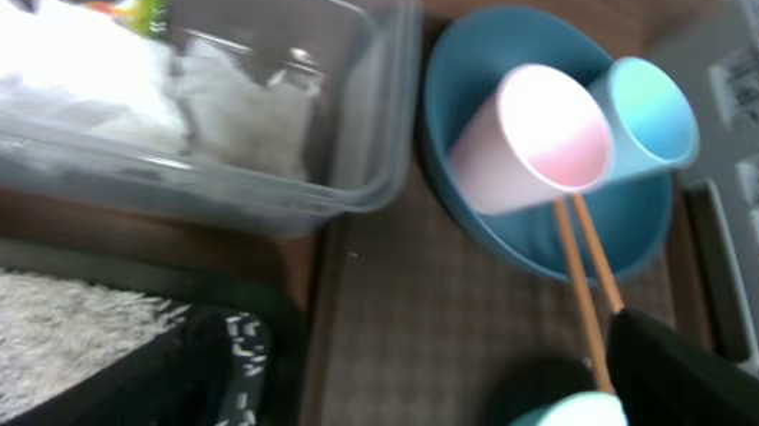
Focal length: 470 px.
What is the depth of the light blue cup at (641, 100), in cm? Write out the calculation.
Actual size ≈ 7.8 cm
Edges: (633, 57), (655, 171)
Apparent size = sqrt((655 - 633)^2 + (171 - 57)^2) = 116 px
Distance = focal length * actual size / apparent size = 470 * 7.8 / 116 = 31.6 cm
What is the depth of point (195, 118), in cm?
23.3
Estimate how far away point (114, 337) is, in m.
0.206
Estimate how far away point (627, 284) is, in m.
0.354
